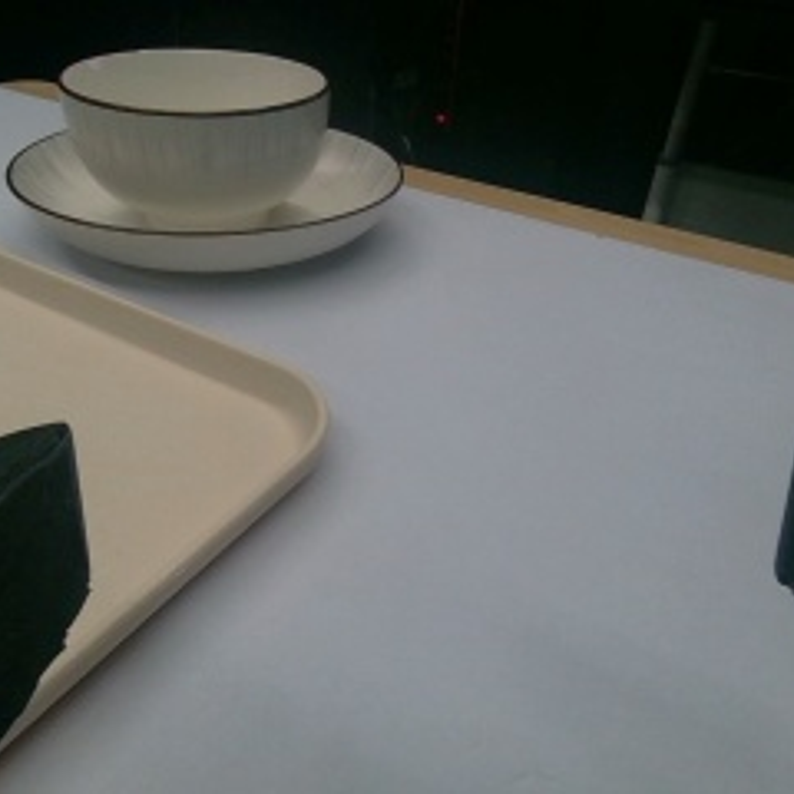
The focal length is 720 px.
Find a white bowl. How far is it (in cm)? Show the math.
Pixel: (200, 124)
Edges: (74, 138), (322, 138)
Size in pixels = 322 - 74 = 248 px
Actual size ≈ 9.9 cm
Depth = focal length · actual size / size in pixels = 720 · 9.9 / 248 = 28.7 cm
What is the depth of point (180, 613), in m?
0.165
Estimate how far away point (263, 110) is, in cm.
27.1
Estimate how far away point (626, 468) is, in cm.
22.0
